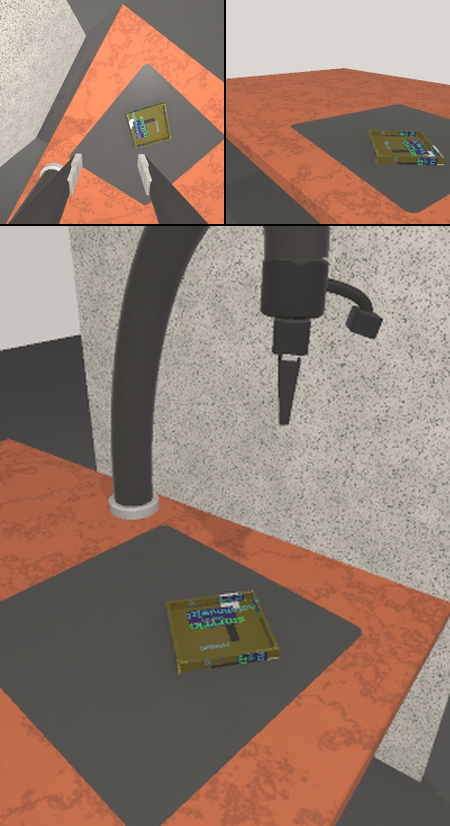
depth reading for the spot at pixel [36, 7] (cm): 39.0
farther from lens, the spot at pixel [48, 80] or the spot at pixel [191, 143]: spot at pixel [48, 80]
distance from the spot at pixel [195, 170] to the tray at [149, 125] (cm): 26.4
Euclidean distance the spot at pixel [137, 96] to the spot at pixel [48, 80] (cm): 64.5
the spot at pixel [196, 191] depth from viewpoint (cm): 46.5
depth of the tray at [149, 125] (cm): 37.8
